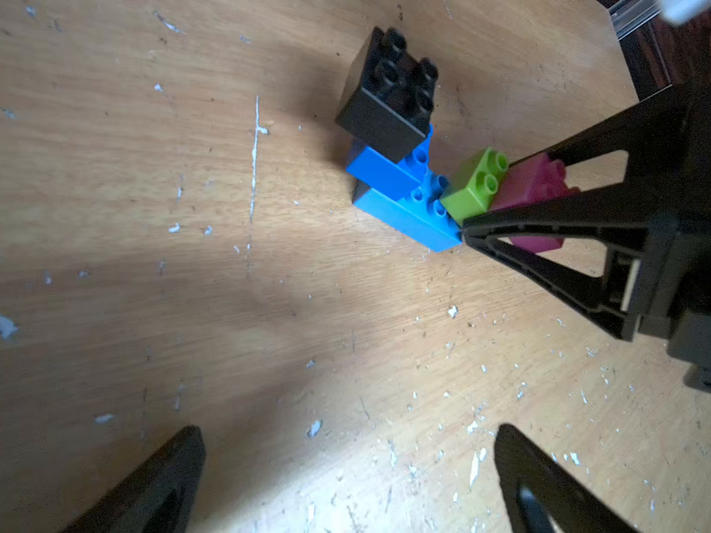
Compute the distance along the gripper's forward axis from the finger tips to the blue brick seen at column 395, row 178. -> 8.1 cm
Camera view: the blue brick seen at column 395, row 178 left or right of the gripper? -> Right
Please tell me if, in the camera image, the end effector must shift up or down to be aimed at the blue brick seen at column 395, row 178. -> Up
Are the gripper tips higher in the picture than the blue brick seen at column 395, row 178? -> No
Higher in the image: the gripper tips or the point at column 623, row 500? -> The gripper tips
